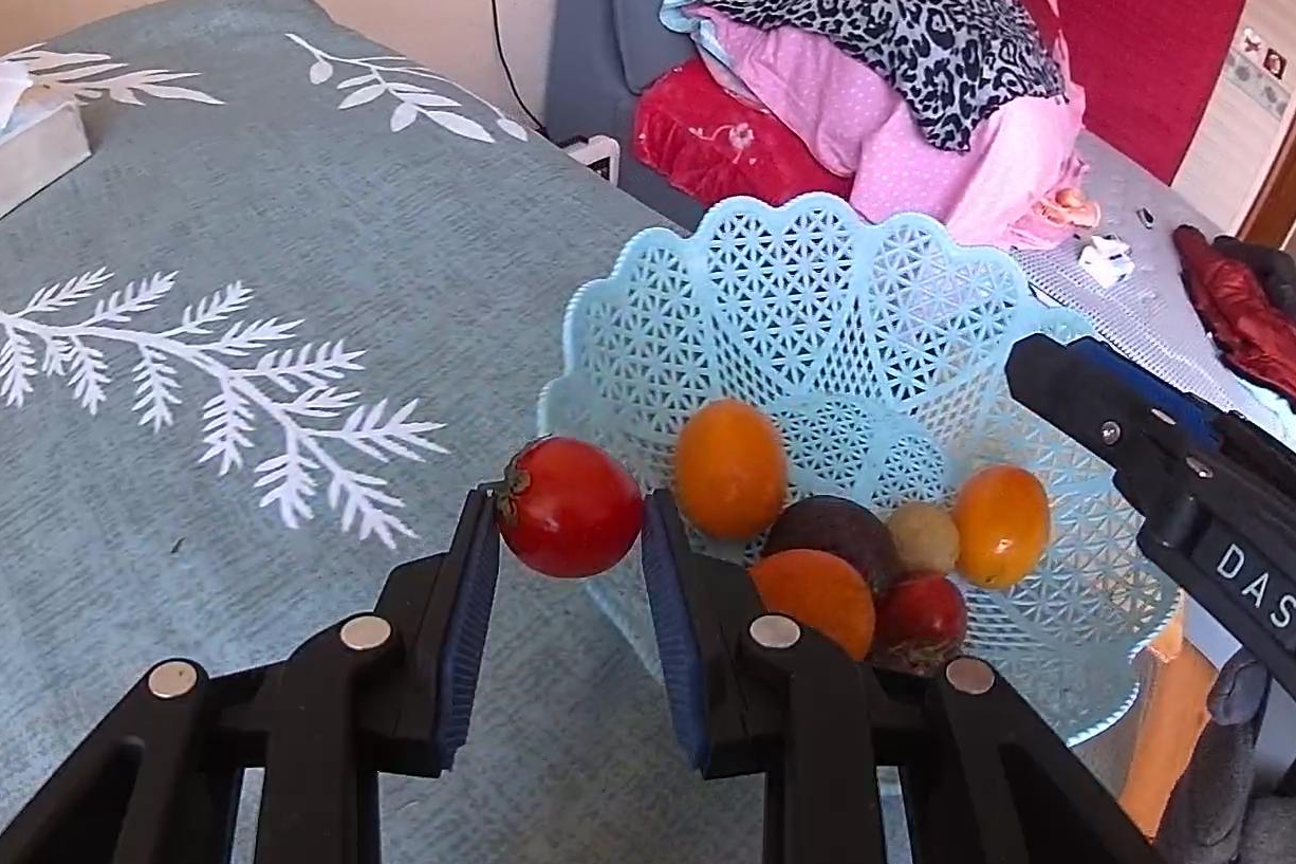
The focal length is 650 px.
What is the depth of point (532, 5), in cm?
145.4
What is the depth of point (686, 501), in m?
0.19
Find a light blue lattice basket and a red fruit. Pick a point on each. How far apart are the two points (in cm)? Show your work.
Light blue lattice basket: at (789, 301), depth ≈ 25.0 cm
Red fruit: at (577, 524), depth ≈ 11.2 cm
Gap in the image plane ≈ 9.9 cm
Depth gap = 25.0 - 11.2 = 13.8 cm
Distance = √(gap in the image plane² + depth gap²) = √(9.9² + 13.8²) = 17.0 cm
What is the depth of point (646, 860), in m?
0.13
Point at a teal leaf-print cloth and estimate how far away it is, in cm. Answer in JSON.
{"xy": [207, 196], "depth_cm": 29.3}
